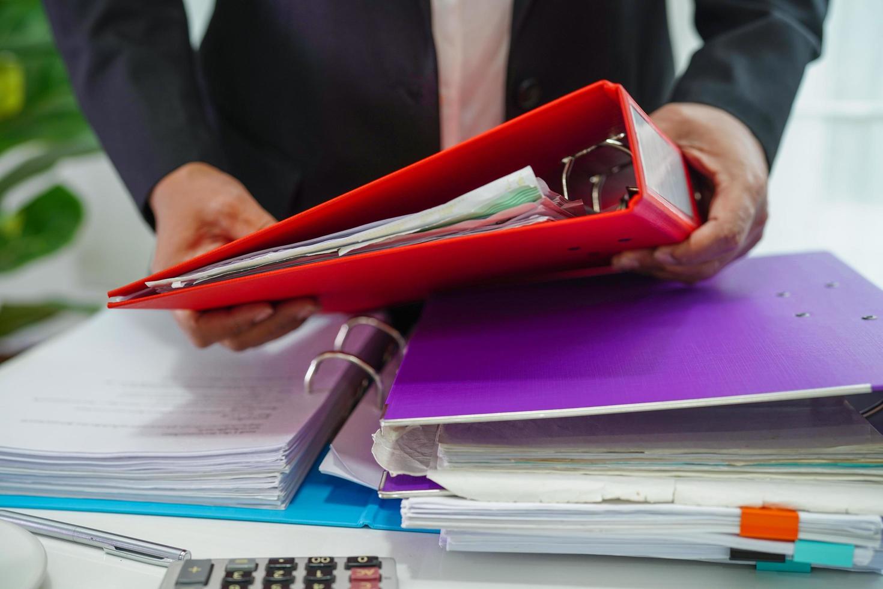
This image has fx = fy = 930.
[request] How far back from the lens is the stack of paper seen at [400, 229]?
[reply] That's 46.1 centimetres.
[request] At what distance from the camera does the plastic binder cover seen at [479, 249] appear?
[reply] 46.3 centimetres, roughly.
